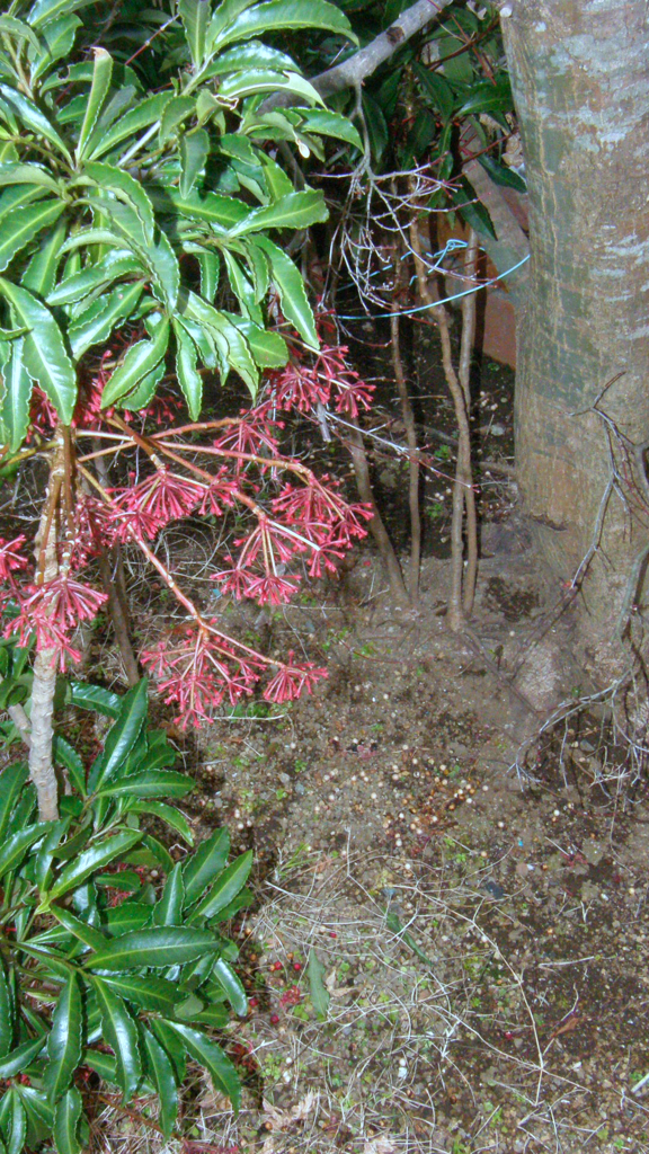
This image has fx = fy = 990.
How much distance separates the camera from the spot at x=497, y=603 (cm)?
approximately 143.5 centimeters
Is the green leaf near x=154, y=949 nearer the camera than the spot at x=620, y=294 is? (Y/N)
Y
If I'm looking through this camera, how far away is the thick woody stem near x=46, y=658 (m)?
approximately 0.830 meters
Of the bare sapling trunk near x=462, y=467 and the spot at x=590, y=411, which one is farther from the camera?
the bare sapling trunk near x=462, y=467
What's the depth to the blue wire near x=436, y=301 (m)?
approximately 1.223 meters
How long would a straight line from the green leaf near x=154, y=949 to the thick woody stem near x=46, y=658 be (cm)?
approximately 25.3 centimeters
